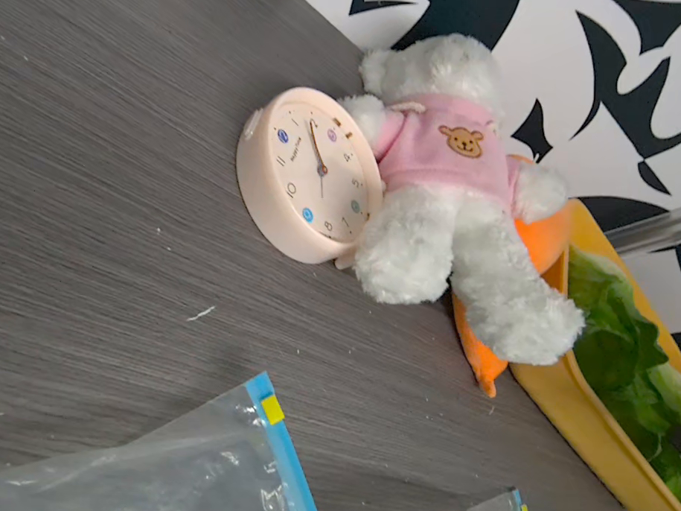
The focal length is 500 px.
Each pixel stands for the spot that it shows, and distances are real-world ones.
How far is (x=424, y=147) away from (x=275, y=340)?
0.686ft

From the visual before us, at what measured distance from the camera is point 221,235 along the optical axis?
0.337 metres

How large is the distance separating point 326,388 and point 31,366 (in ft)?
0.685

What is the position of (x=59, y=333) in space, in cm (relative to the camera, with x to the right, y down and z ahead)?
(-14.6, 3.8, 23.5)

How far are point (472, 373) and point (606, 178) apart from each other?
41.1 cm

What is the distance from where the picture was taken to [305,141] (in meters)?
0.379

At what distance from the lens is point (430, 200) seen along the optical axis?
16.65 inches

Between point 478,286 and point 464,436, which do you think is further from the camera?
point 464,436

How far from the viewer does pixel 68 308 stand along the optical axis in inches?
9.52

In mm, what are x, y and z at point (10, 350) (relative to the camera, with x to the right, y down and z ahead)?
(-161, 43, 215)

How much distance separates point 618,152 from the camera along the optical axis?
74.5 cm

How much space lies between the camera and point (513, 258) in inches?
16.89

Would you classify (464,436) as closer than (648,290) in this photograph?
Yes

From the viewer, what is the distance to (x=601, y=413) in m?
0.558

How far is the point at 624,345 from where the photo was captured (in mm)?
550

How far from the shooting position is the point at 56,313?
0.237 metres

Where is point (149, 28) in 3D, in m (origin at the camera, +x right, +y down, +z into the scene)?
(-0.138, -0.153, 0.343)

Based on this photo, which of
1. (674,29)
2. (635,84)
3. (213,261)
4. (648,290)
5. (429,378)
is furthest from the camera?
(648,290)

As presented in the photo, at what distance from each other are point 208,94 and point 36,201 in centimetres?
16.4

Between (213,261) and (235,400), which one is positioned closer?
(235,400)

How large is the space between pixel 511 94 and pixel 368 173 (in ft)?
0.998

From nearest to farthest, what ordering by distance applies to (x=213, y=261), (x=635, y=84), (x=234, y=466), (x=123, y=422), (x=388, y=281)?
1. (x=123, y=422)
2. (x=234, y=466)
3. (x=213, y=261)
4. (x=388, y=281)
5. (x=635, y=84)

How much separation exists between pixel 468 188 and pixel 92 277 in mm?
310
